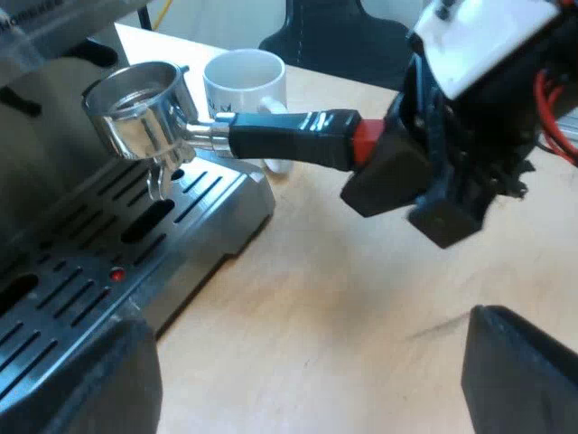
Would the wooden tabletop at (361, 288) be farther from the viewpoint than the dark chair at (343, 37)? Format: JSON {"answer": false}
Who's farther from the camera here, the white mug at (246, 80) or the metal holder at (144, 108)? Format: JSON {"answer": "white mug"}
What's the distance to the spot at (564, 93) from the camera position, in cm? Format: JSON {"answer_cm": 20.6}
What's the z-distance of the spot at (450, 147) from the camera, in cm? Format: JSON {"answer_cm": 21.9}
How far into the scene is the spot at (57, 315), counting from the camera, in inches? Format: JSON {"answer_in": 14.5}
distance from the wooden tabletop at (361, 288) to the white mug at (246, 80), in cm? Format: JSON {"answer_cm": 26.1}
